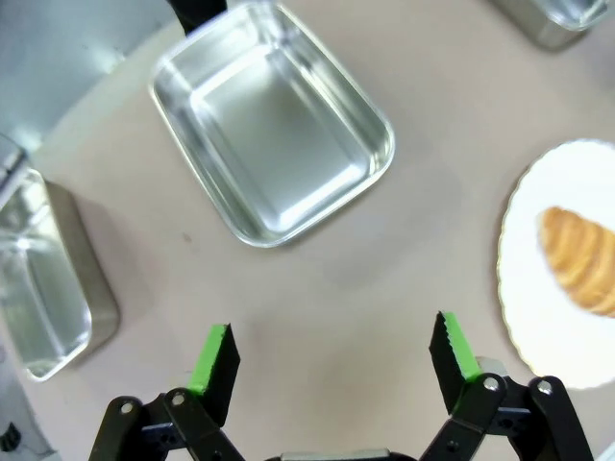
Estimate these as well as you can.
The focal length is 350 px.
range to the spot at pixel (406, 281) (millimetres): 263
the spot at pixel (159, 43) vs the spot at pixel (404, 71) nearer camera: spot at pixel (404, 71)
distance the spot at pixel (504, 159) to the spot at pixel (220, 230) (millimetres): 250
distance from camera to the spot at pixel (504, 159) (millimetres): 261
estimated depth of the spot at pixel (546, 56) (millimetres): 261
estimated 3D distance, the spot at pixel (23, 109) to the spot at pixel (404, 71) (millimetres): 2269
